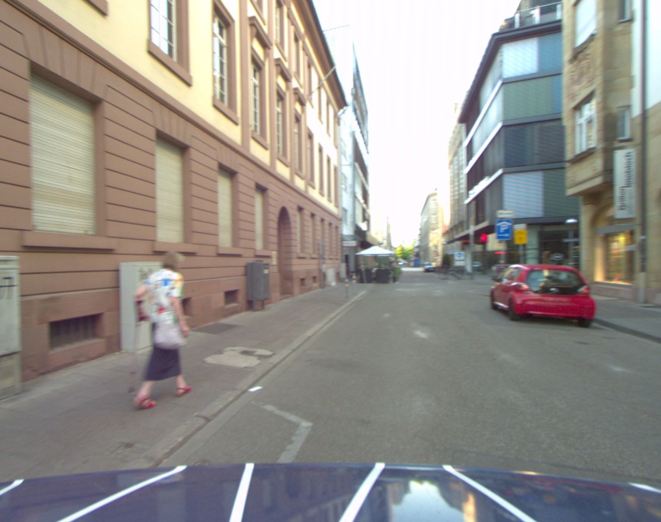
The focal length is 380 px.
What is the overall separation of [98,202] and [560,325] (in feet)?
36.9

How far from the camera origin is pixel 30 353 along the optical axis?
4.00 m

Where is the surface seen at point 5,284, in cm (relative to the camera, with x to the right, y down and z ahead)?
(-346, 24, 346)

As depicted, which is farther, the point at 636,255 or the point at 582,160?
the point at 582,160

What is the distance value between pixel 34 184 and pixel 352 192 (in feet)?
114

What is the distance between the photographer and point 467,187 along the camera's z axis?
1795 inches

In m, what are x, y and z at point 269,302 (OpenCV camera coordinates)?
(-1.97, 1.26, 11.54)

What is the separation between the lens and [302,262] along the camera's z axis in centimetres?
1810

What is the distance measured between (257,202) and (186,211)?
506 cm

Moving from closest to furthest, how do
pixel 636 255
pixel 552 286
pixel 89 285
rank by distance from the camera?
pixel 89 285 → pixel 552 286 → pixel 636 255

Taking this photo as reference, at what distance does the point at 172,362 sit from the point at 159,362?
14 centimetres

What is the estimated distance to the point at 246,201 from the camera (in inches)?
446

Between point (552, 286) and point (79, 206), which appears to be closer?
point (79, 206)

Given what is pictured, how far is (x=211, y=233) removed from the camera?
9.00 meters

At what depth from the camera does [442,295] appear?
18.8 meters

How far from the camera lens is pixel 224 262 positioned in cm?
976

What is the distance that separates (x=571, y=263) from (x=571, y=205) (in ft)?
13.6

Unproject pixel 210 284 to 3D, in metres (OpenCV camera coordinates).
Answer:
(-2.97, 0.57, 8.94)

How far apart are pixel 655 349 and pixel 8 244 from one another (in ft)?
36.6

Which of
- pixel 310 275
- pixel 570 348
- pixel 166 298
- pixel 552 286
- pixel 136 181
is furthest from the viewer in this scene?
pixel 310 275

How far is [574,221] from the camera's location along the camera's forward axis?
83.6 feet

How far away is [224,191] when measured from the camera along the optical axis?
10.4 m

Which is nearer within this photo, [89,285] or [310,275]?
[89,285]
